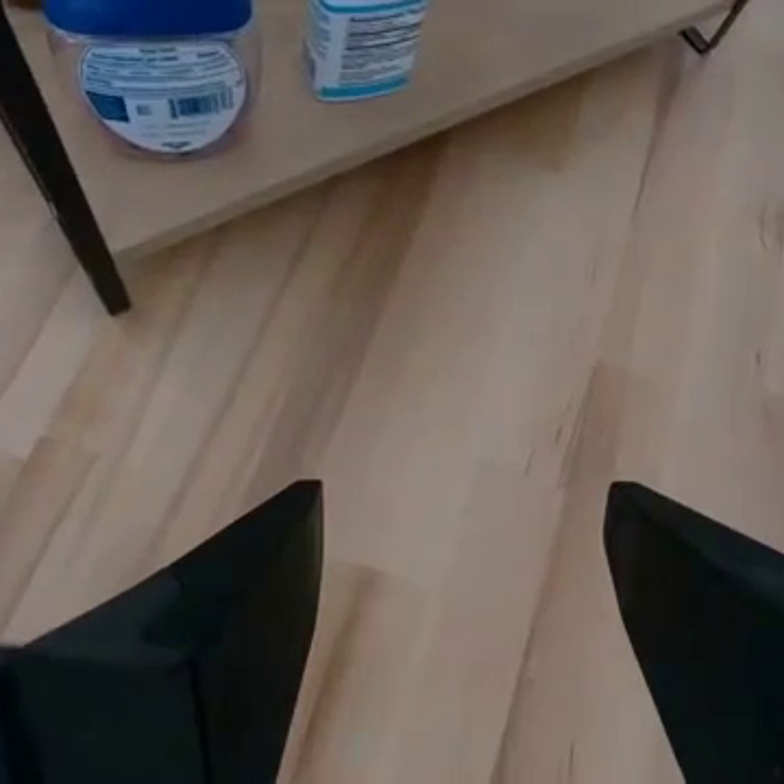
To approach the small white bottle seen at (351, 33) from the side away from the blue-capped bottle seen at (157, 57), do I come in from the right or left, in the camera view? Right
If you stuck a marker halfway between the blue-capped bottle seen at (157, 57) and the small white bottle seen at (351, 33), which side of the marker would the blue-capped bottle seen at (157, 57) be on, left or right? Left
